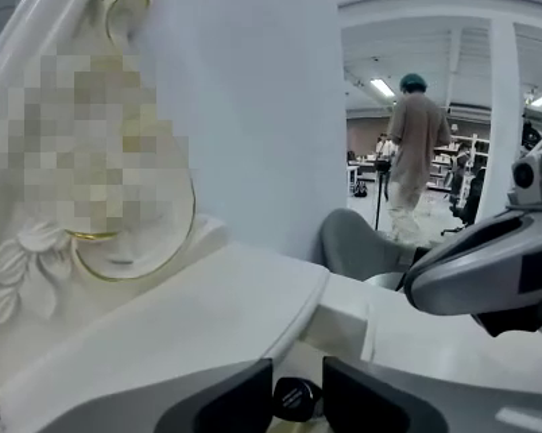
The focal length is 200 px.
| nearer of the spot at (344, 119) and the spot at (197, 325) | The spot at (197, 325) |
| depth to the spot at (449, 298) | 2.7 inches |
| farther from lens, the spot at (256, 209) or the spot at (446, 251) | The spot at (256, 209) |
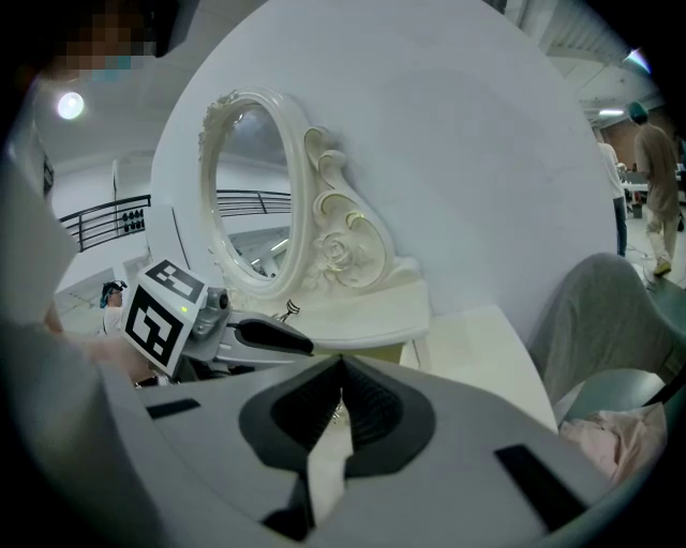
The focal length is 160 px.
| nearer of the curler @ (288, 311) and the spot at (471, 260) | The spot at (471, 260) |
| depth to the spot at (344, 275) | 12.2 inches |
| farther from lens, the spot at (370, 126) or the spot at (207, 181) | The spot at (207, 181) |
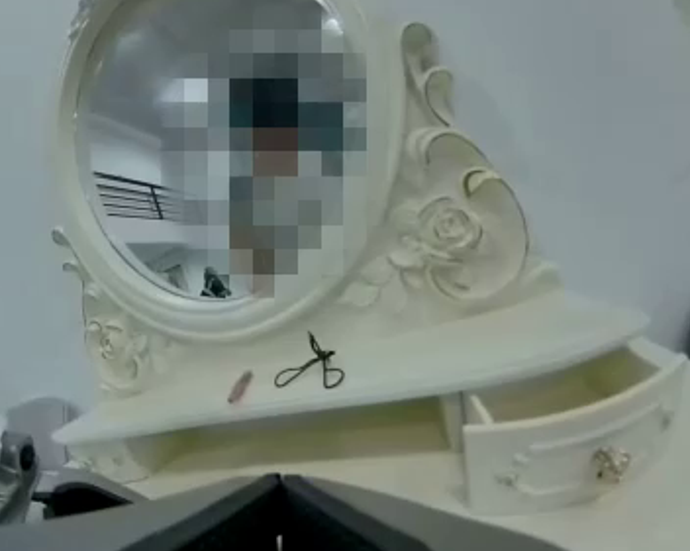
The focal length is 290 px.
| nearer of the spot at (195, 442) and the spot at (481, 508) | The spot at (481, 508) |
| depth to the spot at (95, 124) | 15.3 inches |
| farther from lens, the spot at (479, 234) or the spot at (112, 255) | The spot at (112, 255) |
